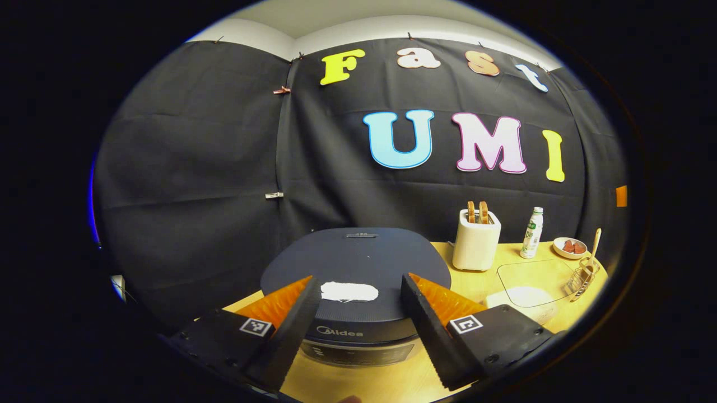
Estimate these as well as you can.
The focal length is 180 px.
Which is closer to the camera if you compare the spot at pixel x=429, y=256 and the spot at pixel x=277, y=181? the spot at pixel x=429, y=256
Say the depth of the spot at pixel x=250, y=275. Report lengths in cm. 72.2 cm
how far away is the spot at pixel x=420, y=305 from the camera in this shot
Report lengths in cm. 9.4 cm
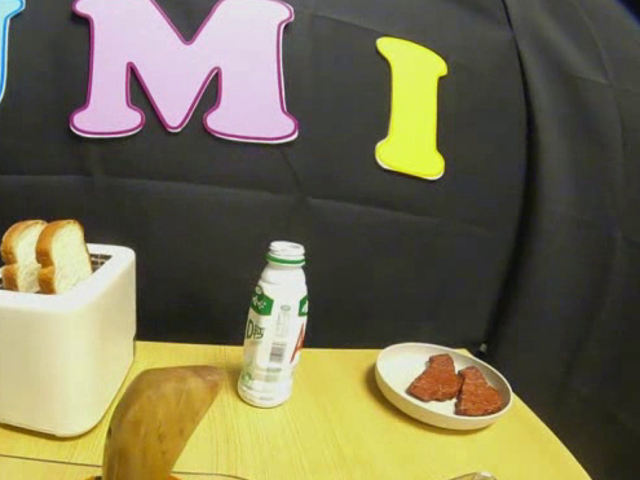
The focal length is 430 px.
Which is closer to the camera if you compare the spot at pixel x=422, y=206 and the spot at pixel x=371, y=459? the spot at pixel x=371, y=459
Say the depth of the spot at pixel x=206, y=91. Report lengths in cm. 61.6 cm
how far away is the spot at pixel x=445, y=154 from the camera in this shot
Report lengths in cm. 81.2 cm
